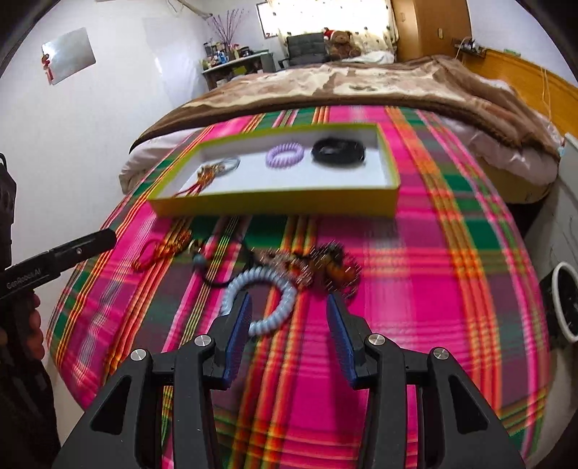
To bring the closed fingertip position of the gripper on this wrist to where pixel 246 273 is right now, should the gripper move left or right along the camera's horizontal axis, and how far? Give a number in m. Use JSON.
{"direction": "left", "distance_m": 0.032}

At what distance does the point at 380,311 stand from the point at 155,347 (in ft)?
0.56

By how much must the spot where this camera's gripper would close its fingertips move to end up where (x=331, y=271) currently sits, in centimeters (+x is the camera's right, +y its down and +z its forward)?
(2.8, -1.7, 1.5)

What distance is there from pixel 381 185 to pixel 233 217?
0.16m

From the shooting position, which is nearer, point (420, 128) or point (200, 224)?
point (200, 224)

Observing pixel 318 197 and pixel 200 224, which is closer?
pixel 318 197

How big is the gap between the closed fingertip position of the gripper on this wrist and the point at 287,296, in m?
0.02

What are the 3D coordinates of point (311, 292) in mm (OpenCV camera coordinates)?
(17, 35, 152)

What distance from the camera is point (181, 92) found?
1.62 meters

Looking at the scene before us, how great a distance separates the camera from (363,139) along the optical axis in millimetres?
261

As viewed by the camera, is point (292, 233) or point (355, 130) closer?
point (292, 233)

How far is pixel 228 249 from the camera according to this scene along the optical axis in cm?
19.7

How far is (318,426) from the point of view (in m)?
0.09

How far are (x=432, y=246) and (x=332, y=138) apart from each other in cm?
18.8

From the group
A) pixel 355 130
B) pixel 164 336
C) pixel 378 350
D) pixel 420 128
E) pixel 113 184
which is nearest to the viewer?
pixel 378 350

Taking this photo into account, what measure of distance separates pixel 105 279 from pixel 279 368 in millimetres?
238

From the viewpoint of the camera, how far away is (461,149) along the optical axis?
231mm

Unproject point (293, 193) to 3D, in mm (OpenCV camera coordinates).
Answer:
(5, -40, 181)

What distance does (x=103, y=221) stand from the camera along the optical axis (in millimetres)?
1101

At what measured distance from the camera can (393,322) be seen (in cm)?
12.5

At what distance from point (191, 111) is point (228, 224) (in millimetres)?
797

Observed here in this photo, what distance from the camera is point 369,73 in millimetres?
1016

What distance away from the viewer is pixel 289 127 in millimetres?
281

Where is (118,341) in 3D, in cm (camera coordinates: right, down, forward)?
(-15.7, 9.3, 14.7)

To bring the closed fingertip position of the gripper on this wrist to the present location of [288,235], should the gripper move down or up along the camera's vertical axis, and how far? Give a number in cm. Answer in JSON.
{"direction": "up", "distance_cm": 4.2}

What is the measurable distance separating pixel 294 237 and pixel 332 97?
0.50 m

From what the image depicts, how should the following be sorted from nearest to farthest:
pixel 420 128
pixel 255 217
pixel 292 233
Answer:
1. pixel 292 233
2. pixel 255 217
3. pixel 420 128
